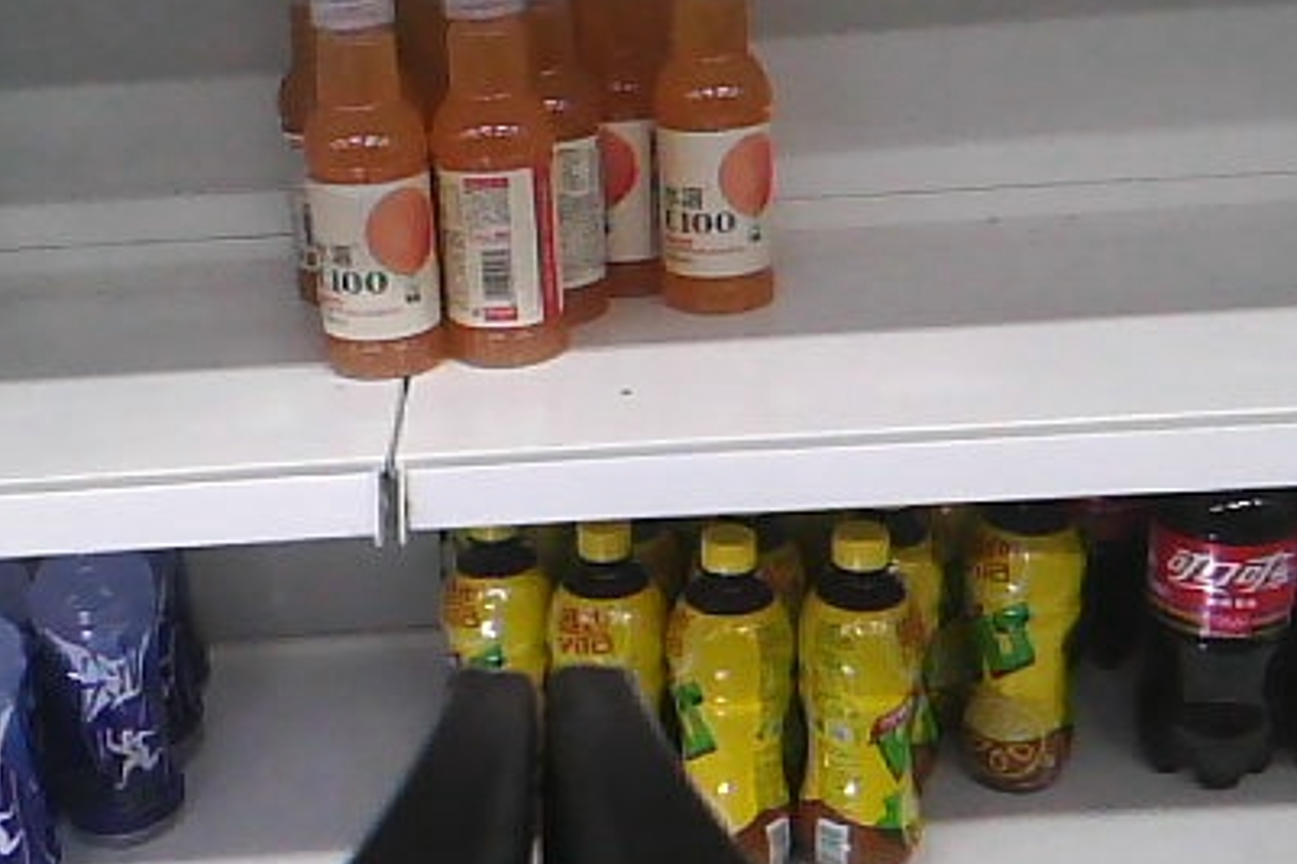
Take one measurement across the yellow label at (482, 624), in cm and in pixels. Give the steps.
Actual size: about 5.8 cm
Edges: (444, 624), (544, 624)
Size in pixels = 544 - 444 = 100 px
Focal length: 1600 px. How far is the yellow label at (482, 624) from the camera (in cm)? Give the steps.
Depth = focal length * actual size / size in pixels = 1600 * 5.8 / 100 = 92.8 cm
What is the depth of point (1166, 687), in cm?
94.5
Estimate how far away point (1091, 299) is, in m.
0.879
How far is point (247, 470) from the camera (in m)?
0.738
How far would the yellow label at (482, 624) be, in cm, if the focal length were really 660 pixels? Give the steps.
Depth = focal length * actual size / size in pixels = 660 * 5.8 / 100 = 38.3 cm
